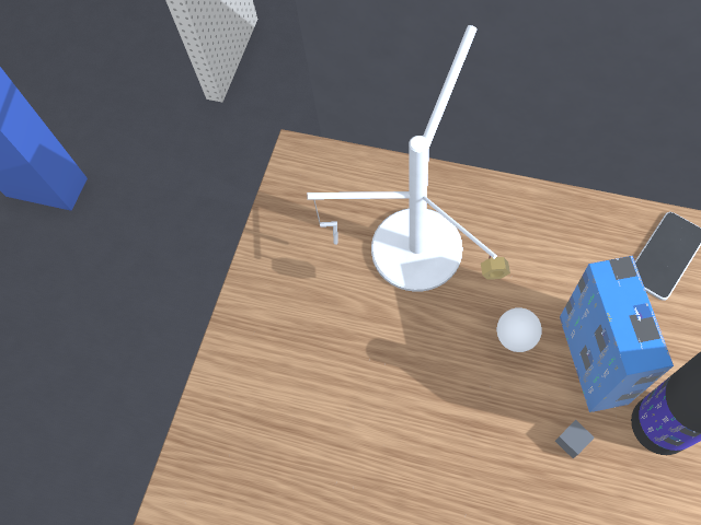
How far does the cube located at (574,439) lie from the point of view of this shot? No need to be exact.
About 0.99 meters.
Depth of the ball located at (519,329) from the viewer? No need to be exact.
About 1.03 meters.
Who's closer to the camera, the point at (425,251) or the nut located at (495,268)?
The nut located at (495,268).
Compare the depth of the box located at (613,335) and the point at (218,68). Which is farther?
The point at (218,68).
Estimate the camera's range to the point at (542,498). No need to be exact.
About 0.99 meters.
